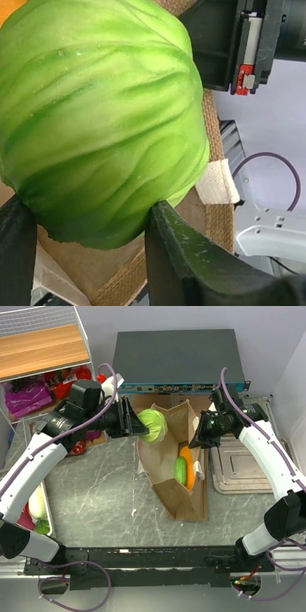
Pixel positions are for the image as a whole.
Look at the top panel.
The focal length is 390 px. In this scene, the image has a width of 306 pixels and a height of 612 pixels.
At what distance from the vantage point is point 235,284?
6.6 centimetres

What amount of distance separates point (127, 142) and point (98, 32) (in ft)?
0.111

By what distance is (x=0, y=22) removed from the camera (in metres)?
0.390

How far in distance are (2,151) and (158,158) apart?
0.050m

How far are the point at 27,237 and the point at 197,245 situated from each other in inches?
2.18

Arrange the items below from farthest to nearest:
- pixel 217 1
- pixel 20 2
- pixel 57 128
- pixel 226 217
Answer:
pixel 20 2 > pixel 226 217 > pixel 217 1 > pixel 57 128

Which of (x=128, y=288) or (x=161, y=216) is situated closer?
(x=161, y=216)

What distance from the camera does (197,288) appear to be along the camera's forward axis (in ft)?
0.221

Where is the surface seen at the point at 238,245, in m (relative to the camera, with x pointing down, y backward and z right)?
(0.127, -0.549, 0.115)

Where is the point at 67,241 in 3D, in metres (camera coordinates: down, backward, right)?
(0.030, -0.132, -0.029)

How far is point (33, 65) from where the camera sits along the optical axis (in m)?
0.110

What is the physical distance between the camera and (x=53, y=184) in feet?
0.384

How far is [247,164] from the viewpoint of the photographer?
34.89 inches

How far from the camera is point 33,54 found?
0.363 feet

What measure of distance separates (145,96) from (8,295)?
68 mm

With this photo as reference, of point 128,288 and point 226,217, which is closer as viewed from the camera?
point 128,288

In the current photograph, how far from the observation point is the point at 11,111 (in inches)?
4.45
